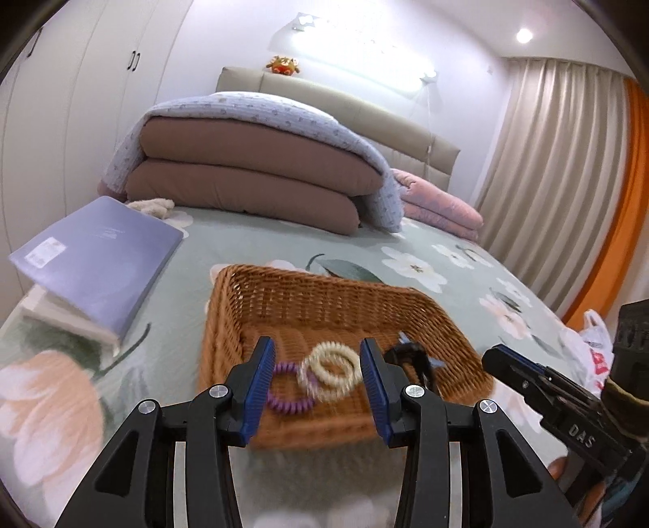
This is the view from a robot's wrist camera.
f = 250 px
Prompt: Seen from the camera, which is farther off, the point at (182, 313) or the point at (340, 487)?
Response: The point at (182, 313)

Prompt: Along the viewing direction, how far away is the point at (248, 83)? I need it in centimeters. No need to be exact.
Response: 118cm

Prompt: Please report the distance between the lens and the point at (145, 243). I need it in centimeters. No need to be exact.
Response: 30cm

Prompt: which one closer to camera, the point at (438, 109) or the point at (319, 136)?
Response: The point at (319, 136)

